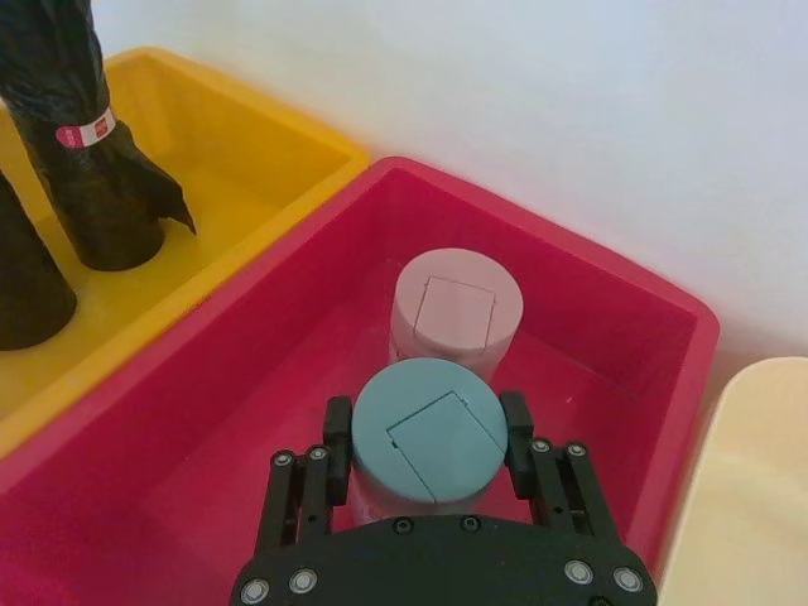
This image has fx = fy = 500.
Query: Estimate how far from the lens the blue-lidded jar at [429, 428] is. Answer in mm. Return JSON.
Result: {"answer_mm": 162}
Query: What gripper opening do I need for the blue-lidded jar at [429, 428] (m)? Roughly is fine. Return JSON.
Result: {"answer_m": 0.05}
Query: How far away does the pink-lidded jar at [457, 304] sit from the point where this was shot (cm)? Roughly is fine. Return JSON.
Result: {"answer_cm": 19}
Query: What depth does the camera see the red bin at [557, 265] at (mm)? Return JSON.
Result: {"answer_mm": 237}
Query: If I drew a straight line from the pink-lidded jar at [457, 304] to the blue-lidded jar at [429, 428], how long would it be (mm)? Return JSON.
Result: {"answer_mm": 48}
